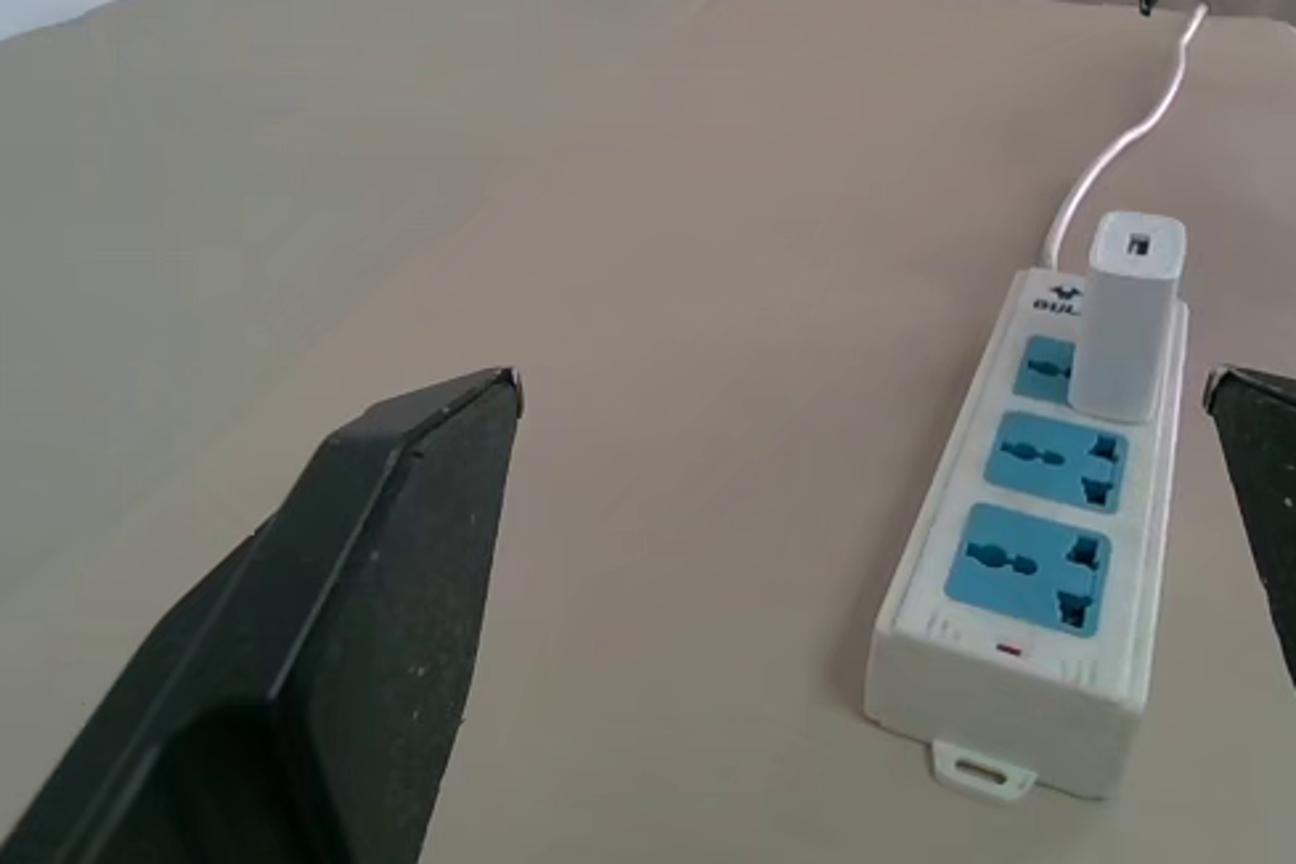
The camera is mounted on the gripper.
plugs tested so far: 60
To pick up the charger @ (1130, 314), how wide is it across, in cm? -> approximately 2.2 centimetres
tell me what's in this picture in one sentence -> a white power strip with a white adapter plugged into it sits on a plain greyish-brown surface, between two dark gripper fingers.
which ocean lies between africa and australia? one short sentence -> the indian ocean lies between africa and australia.
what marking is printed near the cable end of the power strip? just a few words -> a dark horned logo with lettering
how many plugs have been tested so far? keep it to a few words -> 60 plugs
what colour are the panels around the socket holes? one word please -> blue
